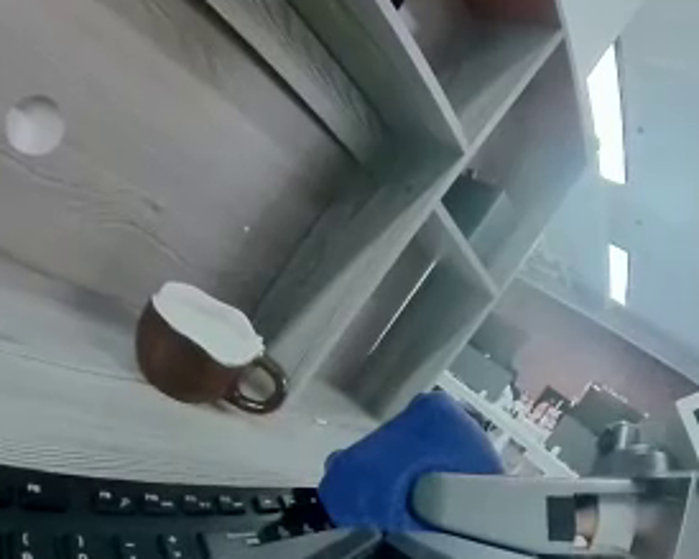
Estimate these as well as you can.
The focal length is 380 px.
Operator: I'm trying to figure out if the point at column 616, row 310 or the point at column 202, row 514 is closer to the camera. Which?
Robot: the point at column 202, row 514
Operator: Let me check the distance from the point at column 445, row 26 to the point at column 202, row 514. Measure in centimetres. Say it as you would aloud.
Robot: fifty-seven centimetres
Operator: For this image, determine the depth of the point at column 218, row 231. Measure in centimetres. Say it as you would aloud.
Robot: forty-two centimetres
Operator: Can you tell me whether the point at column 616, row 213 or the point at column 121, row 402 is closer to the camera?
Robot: the point at column 121, row 402
